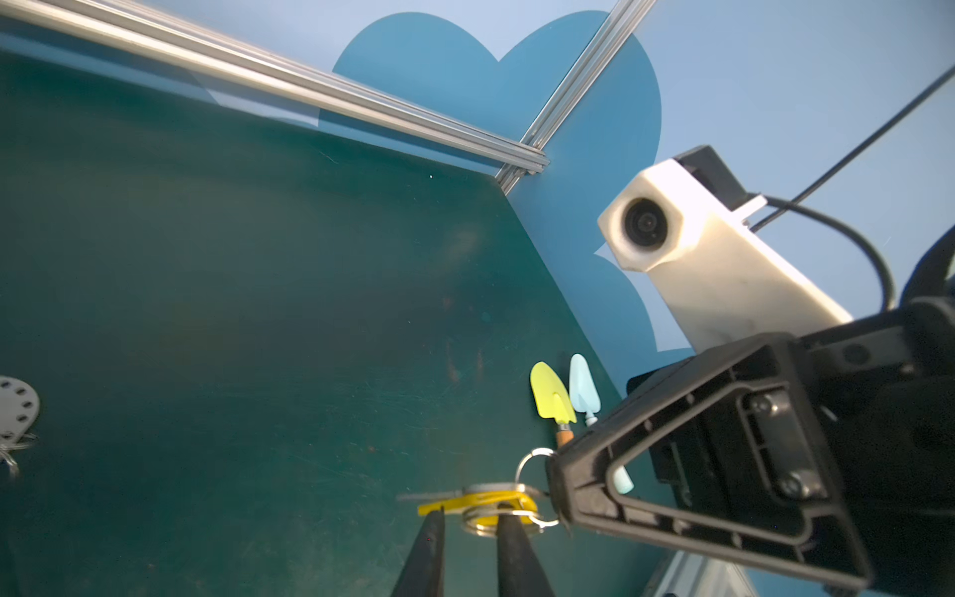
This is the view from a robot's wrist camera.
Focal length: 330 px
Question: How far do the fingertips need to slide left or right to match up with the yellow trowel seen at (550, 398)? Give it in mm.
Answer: 116 right

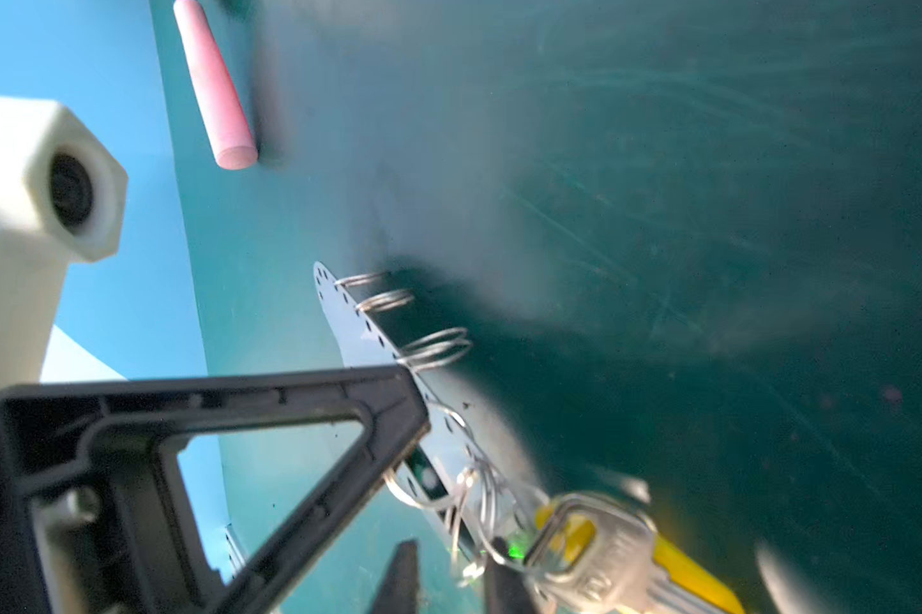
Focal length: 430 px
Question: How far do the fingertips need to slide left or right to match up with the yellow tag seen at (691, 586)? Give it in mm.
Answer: 51 right

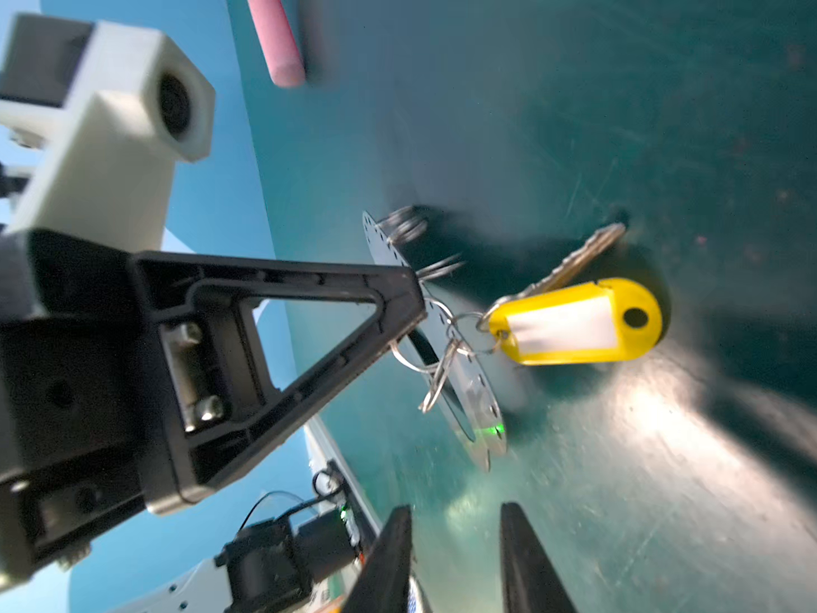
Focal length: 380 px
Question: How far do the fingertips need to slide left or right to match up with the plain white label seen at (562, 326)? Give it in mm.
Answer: 33 right

